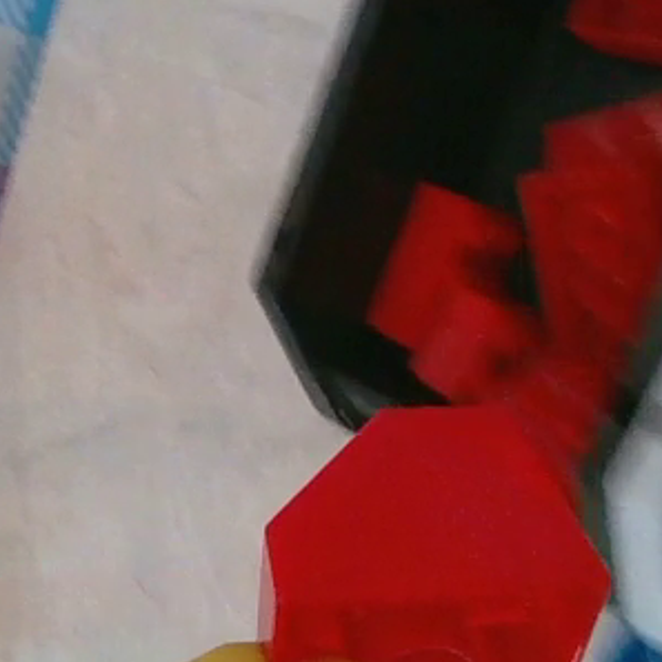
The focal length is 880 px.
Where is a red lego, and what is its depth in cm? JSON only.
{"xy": [434, 563], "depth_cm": 8.5}
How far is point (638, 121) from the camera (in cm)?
22.7
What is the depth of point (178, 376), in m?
0.406
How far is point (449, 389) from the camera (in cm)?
26.1
